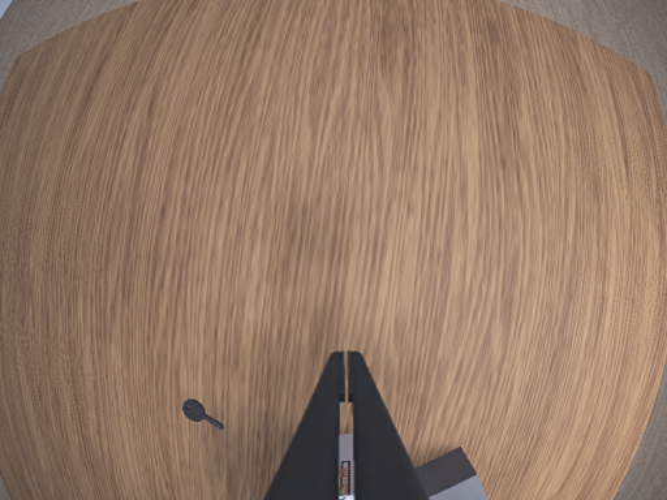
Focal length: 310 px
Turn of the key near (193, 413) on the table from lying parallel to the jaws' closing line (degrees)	35
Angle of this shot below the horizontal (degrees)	86
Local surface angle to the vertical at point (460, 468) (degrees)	0
